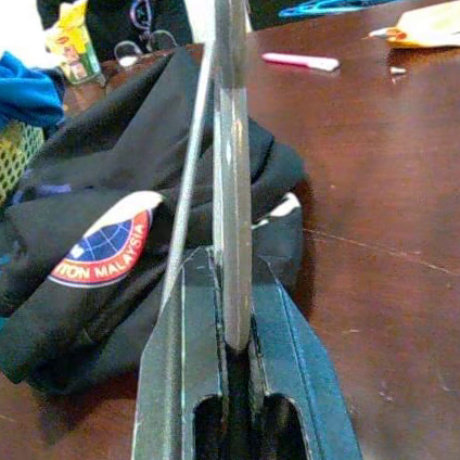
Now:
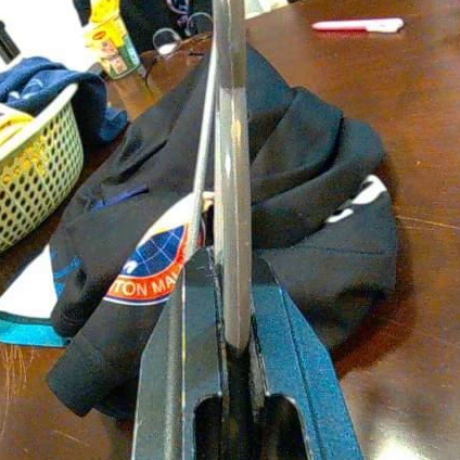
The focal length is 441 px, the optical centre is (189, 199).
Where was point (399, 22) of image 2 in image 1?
[336, 62]
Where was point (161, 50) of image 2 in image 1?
[122, 61]
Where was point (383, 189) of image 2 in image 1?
[297, 205]
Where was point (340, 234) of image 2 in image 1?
[256, 240]
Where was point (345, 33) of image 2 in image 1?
[289, 66]
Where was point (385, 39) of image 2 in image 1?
[322, 76]
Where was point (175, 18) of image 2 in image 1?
[137, 33]
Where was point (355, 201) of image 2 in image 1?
[273, 213]
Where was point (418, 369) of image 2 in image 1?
hidden
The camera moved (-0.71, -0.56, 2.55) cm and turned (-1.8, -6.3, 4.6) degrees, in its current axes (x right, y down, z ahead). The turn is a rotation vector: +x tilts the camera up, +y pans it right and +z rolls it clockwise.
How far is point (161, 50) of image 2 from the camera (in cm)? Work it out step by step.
Same point in image 1: (122, 61)
Lens distortion: small
Without the rotation = (122, 61) rotated by (1.8, 6.3, -4.6) degrees = (159, 51)
Shift in x = 159 - 161 = -2 px, too small to triangulate
Estimated depth ~ 82.1 cm
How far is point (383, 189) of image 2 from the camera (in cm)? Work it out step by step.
Same point in image 1: (297, 205)
Lens distortion: small
Without the rotation = (297, 205) rotated by (1.8, 6.3, -4.6) degrees = (350, 180)
Shift in x = 350 - 383 = -33 px
Pixels from centre = 350 - 189 = 161 px
Depth = (focal length * move right - pixels from centre * move ahead) / shift = (441 * (-0.71) - 161 * 2.55) / (-33) = (-313.11 - 410.55) / (-33) = -723.66 / (-33) = 21.9 cm
